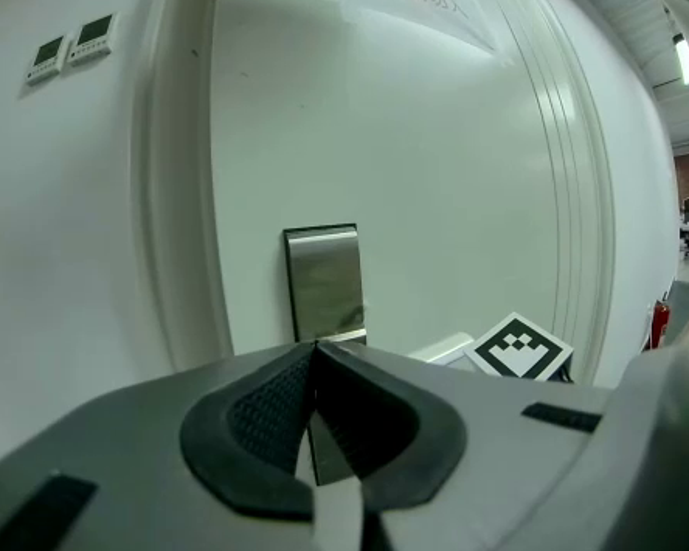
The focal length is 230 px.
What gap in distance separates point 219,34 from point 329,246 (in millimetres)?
251

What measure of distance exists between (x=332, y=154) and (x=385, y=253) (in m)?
0.115

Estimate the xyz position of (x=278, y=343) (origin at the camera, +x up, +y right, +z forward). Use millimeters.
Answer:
(-67, -62, 221)

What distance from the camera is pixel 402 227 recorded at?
247 mm

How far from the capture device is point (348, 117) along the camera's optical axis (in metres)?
0.203

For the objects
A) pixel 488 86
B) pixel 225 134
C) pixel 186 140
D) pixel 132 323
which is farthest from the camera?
pixel 488 86

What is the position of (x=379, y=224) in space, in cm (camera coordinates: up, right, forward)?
(5.2, 3.6, 23.6)

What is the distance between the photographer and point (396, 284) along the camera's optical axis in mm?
258

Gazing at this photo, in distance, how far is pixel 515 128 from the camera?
29.9 cm

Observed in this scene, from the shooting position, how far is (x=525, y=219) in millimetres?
329

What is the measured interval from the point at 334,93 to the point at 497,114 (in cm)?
27.0

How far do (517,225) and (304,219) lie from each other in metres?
0.326

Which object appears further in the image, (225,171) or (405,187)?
(405,187)

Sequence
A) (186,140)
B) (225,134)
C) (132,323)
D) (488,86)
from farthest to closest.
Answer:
(488,86) > (132,323) > (186,140) > (225,134)

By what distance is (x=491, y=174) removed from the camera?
286mm

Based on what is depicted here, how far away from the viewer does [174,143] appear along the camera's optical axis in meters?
0.197

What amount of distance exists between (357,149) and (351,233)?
0.283ft

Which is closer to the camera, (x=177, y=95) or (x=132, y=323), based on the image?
(x=177, y=95)

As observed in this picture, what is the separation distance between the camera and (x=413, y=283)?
0.265 m

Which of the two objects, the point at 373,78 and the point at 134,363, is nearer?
the point at 373,78

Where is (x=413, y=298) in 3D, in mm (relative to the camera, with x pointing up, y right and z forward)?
(-27, 78, 269)

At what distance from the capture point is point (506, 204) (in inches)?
12.03

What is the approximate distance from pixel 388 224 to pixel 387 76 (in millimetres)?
173
